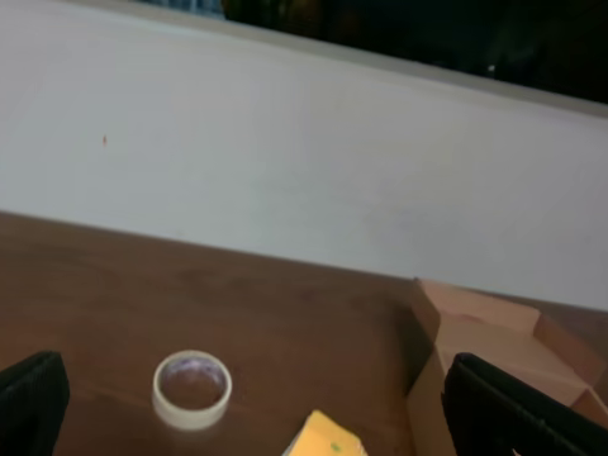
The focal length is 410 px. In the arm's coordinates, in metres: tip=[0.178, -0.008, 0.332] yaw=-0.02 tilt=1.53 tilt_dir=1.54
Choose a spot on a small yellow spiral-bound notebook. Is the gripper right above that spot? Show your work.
Small yellow spiral-bound notebook: at (321, 430)
Where the gripper would land: below the picture
Gap right in the picture ≈ 0.146 m
Gap up in the picture ≈ 0.231 m
Picture right, in the arm's axes = (cos(yaw), sin(yaw)) = (cos(-0.02), sin(-0.02)) = (1.000, -0.020)
Picture up, in the arm's axes = (-sin(yaw), cos(yaw)) = (0.020, 1.000)
Move = gap right · picture right + gap up · picture up = 0.146 · (1.000, -0.020) + 0.231 · (0.020, 1.000) = (0.151, 0.228) m
Target = tip + move = (0.178, -0.008) + (0.151, 0.228) = (0.329, 0.220) m
Distance to move = √(0.151² + 0.228²) = 0.273 m
Lined up (within 0.02 m)? 0.273 ≥ 0.02, so no
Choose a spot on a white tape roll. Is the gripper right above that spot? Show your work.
White tape roll: at (191, 360)
Where the gripper would land: below the picture
Gap right in the picture ≈ -0.010 m
Gap up in the picture ≈ 0.306 m
Picture right, in the arm's axes = (cos(yaw), sin(yaw)) = (cos(-0.02), sin(-0.02)) = (1.000, -0.020)
Picture up, in the arm's axes = (-sin(yaw), cos(yaw)) = (0.020, 1.000)
Move = gap right · picture right + gap up · picture up = -0.010 · (1.000, -0.020) + 0.306 · (0.020, 1.000) = (-0.004, 0.306) m
Target = tip + move = (0.178, -0.008) + (-0.004, 0.306) = (0.174, 0.298) m
Distance to move = √((-0.004)² + 0.306²) = 0.306 m
Lined up (within 0.02 m)? 0.306 ≥ 0.02, so no
